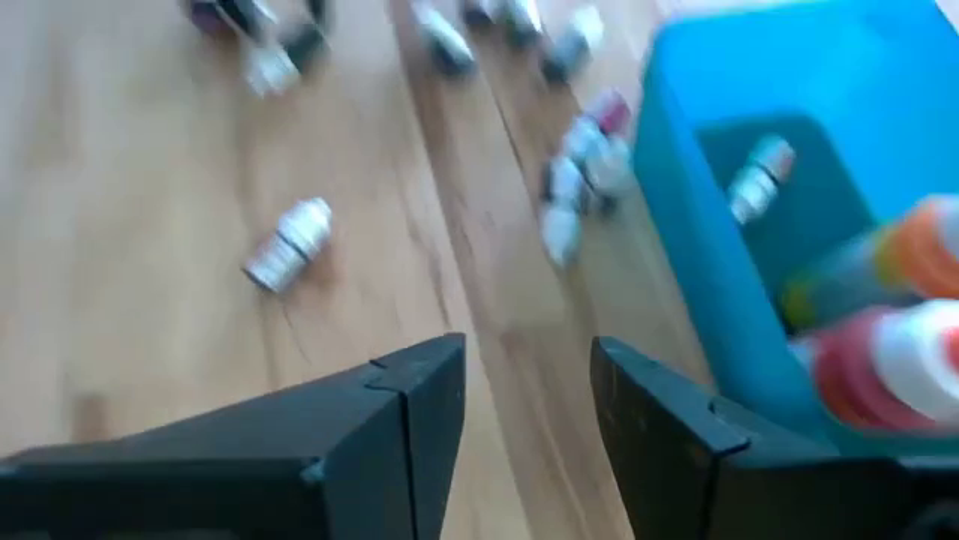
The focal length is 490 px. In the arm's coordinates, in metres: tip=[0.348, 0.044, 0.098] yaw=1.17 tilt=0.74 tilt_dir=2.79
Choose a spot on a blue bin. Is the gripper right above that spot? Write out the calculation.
Blue bin: at (705, 225)
Going straight down, the gripper lands at: (524, 404)
Offset right in the image ≈ 0.070 m
Offset up in the image ≈ 0.062 m
Image right, in the arm's axes = (cos(yaw), sin(yaw)) = (cos(1.17), sin(1.17)) = (0.390, 0.921)
Image up, in the arm's axes = (-sin(yaw), cos(yaw)) = (-0.921, 0.390)
Move = offset right × image right + offset up × image up = 0.070 × (0.390, 0.921) + 0.062 × (-0.921, 0.390) = (-0.030, 0.089) m
New position = tip + move = (0.348, 0.044) + (-0.030, 0.089) = (0.318, 0.133) m
Length of the move = √((-0.030)² + 0.089²) = 0.094 m
Lined up (within 0.02 m)? 0.094 ≥ 0.02, so no
